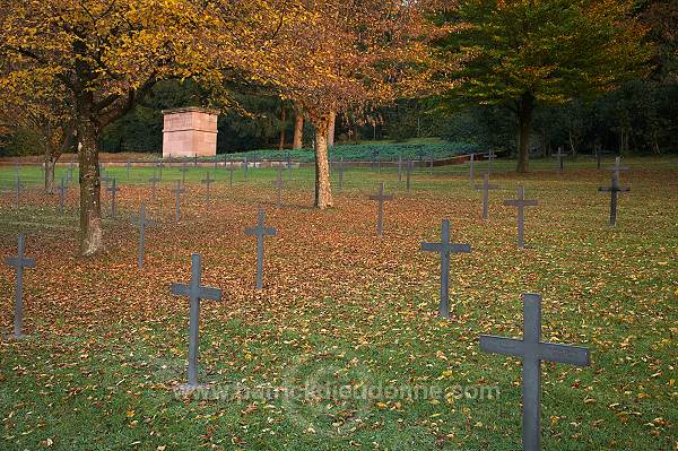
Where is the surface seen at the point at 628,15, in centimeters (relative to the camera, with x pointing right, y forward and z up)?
(1666, 4012, 1208)

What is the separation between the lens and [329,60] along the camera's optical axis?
17.8 metres

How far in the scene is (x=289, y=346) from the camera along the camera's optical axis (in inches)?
340

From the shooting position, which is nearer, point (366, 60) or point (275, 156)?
point (366, 60)

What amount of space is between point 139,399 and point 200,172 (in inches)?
1401

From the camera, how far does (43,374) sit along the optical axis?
823 centimetres

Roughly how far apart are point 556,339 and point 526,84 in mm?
24928

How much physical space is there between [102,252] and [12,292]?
2660mm

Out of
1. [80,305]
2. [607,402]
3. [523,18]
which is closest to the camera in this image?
[607,402]

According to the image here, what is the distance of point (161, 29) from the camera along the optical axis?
39.7ft

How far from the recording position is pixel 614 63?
1281 inches

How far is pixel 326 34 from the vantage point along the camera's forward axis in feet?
59.8

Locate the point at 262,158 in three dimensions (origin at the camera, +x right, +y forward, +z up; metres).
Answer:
(-5.31, 48.56, 4.64)

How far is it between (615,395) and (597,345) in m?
1.48

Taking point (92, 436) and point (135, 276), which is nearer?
point (92, 436)

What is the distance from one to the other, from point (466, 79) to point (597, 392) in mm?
28265

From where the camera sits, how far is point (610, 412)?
619cm

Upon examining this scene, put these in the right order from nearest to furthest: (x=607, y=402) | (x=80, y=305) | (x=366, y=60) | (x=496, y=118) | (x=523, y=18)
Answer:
(x=607, y=402), (x=80, y=305), (x=366, y=60), (x=523, y=18), (x=496, y=118)

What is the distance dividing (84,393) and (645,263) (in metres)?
9.64

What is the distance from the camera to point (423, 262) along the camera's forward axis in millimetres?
13531

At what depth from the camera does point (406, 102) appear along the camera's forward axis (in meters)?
67.4

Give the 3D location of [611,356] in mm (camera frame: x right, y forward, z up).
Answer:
(2967, 7590, -1425)

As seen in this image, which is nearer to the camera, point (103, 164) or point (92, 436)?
point (92, 436)
